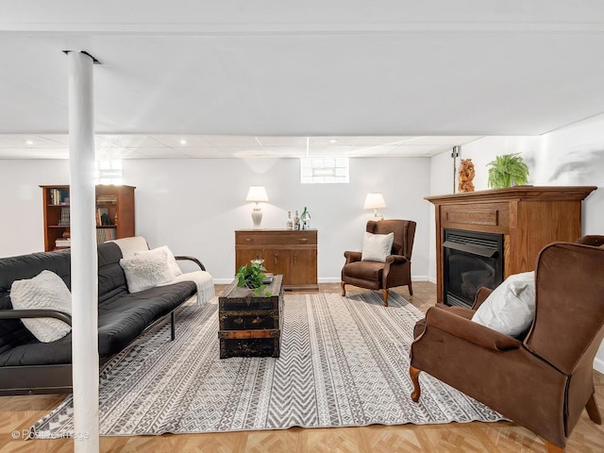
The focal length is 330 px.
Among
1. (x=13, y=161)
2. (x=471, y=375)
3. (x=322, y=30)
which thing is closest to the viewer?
(x=322, y=30)

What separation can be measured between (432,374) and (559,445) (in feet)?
2.11

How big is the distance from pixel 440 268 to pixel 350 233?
1.97 metres

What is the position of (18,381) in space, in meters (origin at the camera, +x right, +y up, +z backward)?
(-1.75, -0.96, -2.04)

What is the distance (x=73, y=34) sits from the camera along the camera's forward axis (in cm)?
143

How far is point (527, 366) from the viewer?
166cm

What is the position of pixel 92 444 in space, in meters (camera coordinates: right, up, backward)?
(-1.03, -1.08, -1.63)

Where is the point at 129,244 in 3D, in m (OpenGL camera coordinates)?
(-2.18, -0.23, -4.18)

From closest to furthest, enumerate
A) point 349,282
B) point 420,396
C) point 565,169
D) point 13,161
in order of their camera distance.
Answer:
point 420,396 → point 565,169 → point 349,282 → point 13,161

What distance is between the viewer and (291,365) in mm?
2723

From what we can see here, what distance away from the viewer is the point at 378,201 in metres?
5.54

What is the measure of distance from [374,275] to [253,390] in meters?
2.55

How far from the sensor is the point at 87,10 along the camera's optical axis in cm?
135

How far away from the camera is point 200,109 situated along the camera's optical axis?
8.57ft

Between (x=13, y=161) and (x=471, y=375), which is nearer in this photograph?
(x=471, y=375)

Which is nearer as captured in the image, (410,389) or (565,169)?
(410,389)

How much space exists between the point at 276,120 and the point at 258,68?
109cm

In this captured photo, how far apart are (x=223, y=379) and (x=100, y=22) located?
2.33m

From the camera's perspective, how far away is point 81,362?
5.21ft

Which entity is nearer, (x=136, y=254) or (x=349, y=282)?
(x=136, y=254)

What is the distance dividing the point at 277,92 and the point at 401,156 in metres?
4.08

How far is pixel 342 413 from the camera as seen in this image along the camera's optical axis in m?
2.08

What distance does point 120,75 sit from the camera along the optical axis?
1923 millimetres
